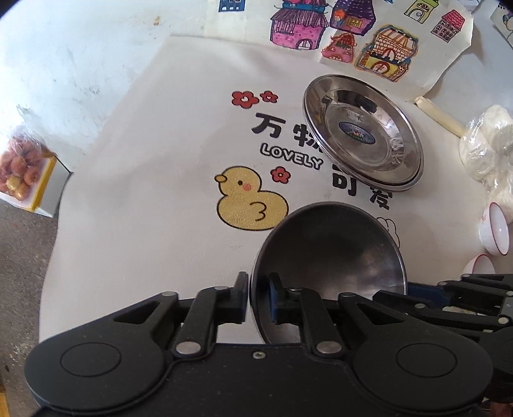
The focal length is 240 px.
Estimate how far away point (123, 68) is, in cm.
34.2
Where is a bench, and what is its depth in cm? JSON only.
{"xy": [144, 257], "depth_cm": 18.2}
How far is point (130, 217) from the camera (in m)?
0.189
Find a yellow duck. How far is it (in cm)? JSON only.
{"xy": [250, 202], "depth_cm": 21.6}
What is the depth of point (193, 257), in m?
0.191
